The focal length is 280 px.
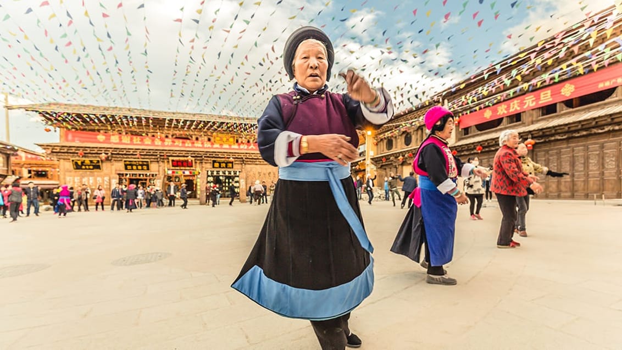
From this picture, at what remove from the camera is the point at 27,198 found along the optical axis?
13.1 m

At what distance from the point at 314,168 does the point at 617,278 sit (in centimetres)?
330

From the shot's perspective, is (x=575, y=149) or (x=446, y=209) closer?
(x=446, y=209)

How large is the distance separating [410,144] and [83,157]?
79.6 ft

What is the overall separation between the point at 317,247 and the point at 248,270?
0.42 meters

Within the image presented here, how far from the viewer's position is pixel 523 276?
9.01 feet

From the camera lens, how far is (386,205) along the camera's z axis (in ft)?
45.6

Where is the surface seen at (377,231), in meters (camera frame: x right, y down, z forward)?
(1.40, 1.18, 5.89)

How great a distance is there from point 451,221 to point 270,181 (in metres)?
20.3

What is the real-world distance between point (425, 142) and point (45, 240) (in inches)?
290

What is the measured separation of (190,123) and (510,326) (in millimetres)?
21998

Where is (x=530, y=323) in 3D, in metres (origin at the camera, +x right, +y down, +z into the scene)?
(1.42, 0.96, 1.81)

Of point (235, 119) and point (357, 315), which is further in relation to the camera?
point (235, 119)

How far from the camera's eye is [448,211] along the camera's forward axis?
2.62 meters

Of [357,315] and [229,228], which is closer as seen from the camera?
[357,315]

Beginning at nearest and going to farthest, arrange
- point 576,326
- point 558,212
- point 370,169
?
point 576,326 → point 558,212 → point 370,169

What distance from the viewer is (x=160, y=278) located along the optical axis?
300 cm

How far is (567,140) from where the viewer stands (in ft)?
41.8

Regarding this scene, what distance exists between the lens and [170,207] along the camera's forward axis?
54.3 feet

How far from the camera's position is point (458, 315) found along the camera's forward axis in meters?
1.97

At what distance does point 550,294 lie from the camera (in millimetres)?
2281

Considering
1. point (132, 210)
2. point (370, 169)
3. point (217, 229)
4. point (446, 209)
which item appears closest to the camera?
point (446, 209)

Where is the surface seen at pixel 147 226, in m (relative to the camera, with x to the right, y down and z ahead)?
(-4.48, 1.40, 7.65)
